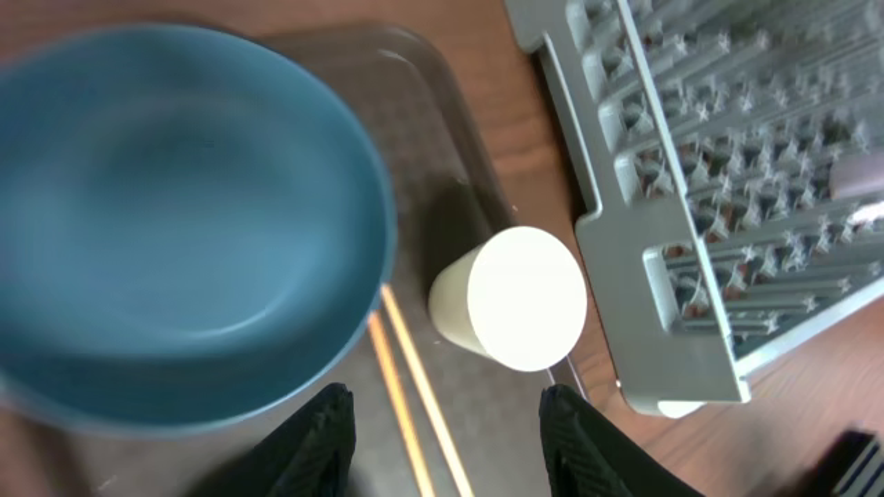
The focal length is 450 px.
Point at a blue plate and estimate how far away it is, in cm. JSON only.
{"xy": [198, 211], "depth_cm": 26.2}
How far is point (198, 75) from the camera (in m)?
0.251
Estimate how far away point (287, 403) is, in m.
0.265
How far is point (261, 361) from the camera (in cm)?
24.9
